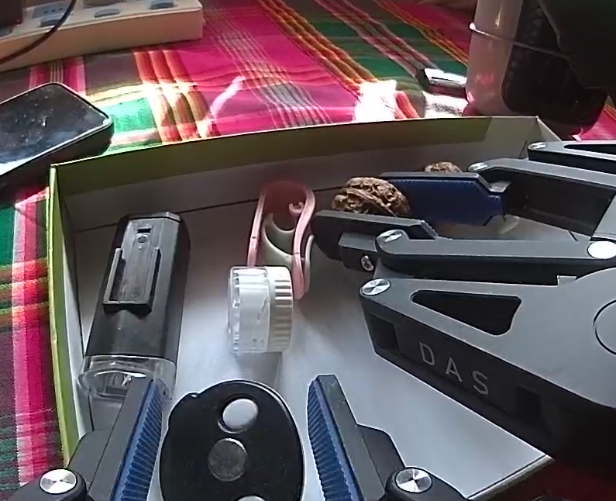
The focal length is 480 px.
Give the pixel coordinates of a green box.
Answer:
(70,284)

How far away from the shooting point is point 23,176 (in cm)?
19.0

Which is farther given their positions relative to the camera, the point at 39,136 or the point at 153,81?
the point at 153,81

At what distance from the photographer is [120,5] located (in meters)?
0.309

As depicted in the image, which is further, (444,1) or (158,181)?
(444,1)

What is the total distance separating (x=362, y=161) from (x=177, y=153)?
83 millimetres

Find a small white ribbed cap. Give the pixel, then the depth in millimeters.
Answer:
[259,306], 138 millimeters

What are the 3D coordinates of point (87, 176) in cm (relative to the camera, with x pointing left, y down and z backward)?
(8.0, -2.8, -16.1)

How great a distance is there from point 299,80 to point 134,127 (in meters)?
0.117

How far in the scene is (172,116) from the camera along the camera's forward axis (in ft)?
0.798

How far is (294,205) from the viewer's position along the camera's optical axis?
0.600 ft

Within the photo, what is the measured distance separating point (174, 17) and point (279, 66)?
0.281 ft

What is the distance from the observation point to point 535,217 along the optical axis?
153 mm

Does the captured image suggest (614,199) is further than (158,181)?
No

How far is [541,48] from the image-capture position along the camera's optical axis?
0.254m

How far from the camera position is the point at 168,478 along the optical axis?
0.333 feet

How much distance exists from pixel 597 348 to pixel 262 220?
0.128 m

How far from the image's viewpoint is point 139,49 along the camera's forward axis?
1.014 ft

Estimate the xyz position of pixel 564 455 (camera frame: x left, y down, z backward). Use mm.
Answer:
(-47, 35, -70)
